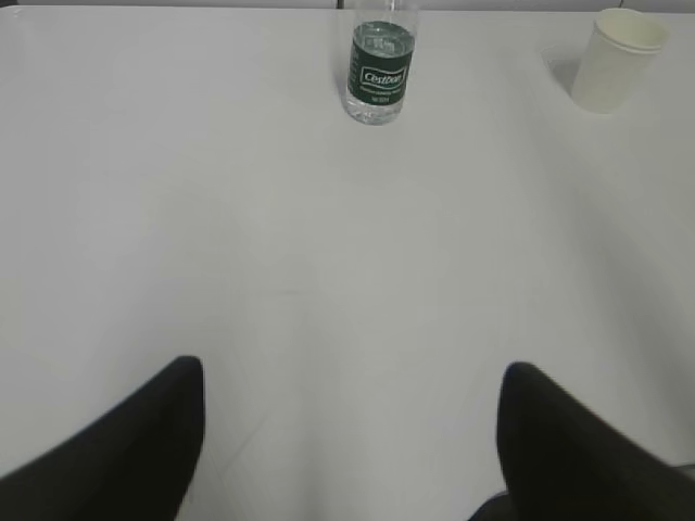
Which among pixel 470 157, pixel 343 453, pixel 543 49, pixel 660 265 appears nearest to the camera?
pixel 343 453

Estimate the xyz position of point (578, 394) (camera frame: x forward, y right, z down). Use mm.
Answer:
(375, 161, 106)

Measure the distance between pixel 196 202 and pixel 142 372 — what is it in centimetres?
15.9

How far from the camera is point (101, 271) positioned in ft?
1.35

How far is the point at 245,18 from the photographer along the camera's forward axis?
25.95 inches

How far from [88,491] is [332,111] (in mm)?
516

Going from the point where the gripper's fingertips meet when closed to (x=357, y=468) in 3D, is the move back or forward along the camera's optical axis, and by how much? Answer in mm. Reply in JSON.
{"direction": "forward", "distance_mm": 213}

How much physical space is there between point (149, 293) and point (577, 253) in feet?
1.15

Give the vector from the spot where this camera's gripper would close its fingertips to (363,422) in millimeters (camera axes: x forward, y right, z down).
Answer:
(231, 8, 87)

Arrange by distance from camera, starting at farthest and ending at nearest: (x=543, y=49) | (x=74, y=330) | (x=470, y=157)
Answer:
(x=543, y=49), (x=470, y=157), (x=74, y=330)

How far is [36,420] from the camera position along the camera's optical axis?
33.9 centimetres

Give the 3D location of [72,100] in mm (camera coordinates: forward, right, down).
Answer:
(537, -274, -142)

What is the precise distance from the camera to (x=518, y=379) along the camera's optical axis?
0.11 metres

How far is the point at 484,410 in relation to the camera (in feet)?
1.19

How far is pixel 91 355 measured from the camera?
36.8cm

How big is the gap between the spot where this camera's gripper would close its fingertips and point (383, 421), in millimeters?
249

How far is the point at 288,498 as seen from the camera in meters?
0.32

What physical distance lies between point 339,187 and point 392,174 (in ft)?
0.18

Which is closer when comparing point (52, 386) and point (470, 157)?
point (52, 386)

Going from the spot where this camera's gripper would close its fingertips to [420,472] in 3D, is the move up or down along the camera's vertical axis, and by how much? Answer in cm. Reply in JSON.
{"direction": "down", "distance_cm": 11.2}

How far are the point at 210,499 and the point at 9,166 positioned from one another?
1.135ft

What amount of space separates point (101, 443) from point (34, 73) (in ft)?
1.96

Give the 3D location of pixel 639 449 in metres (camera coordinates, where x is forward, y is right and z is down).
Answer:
(0.085, 0.046, 0.033)

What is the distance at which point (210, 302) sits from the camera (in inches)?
15.80

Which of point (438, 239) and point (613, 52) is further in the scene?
point (613, 52)

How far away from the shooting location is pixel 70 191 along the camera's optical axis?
46.1 cm
